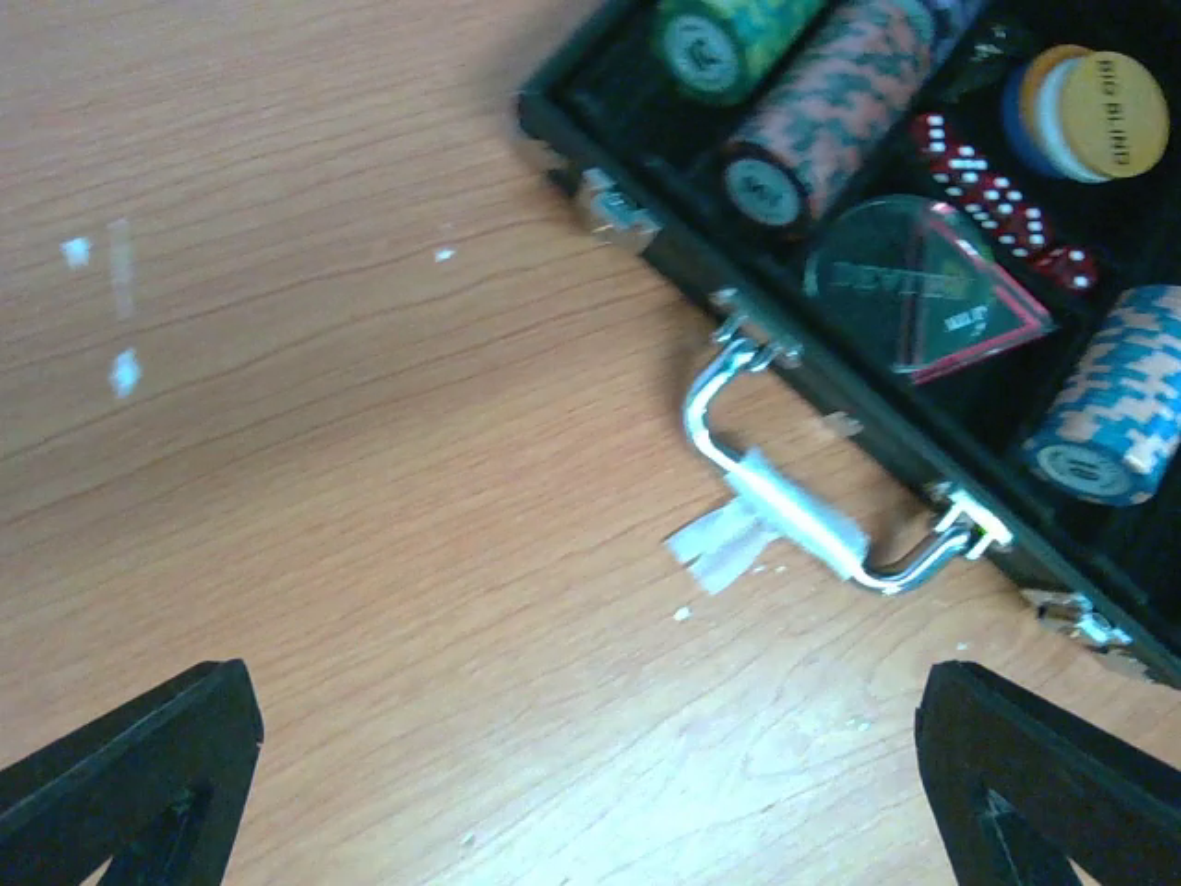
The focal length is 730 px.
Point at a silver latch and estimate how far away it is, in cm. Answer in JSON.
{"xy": [624, 226], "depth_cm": 21.8}
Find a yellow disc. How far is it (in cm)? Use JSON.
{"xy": [1113, 106], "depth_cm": 26.4}
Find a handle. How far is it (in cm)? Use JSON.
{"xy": [805, 517], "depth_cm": 23.6}
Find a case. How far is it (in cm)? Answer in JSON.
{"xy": [624, 146], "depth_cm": 21.1}
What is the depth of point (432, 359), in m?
0.229
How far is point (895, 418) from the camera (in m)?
0.225
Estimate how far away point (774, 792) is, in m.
0.236
